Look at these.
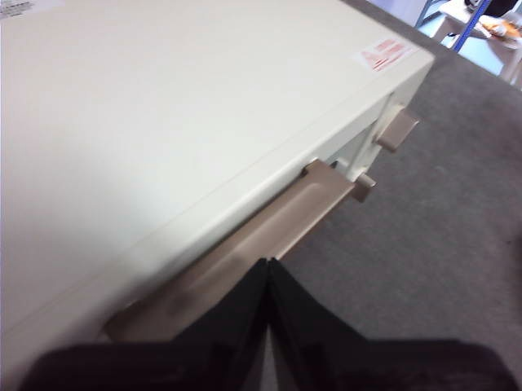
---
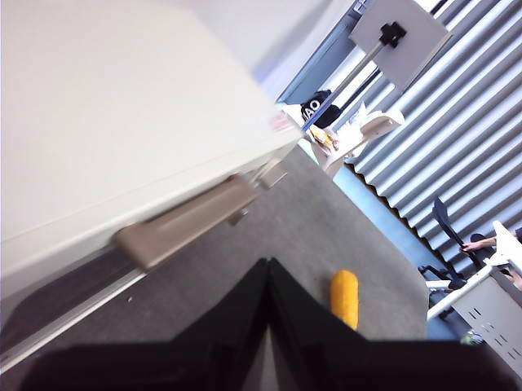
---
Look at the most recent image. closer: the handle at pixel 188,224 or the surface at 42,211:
the surface at 42,211
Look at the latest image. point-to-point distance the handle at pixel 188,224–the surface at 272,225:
42.2 centimeters
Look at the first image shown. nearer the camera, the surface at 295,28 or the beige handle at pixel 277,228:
the beige handle at pixel 277,228
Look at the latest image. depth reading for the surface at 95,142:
20.7 centimeters
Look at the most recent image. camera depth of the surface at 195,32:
40.7 centimeters
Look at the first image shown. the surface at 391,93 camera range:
24.3 centimeters
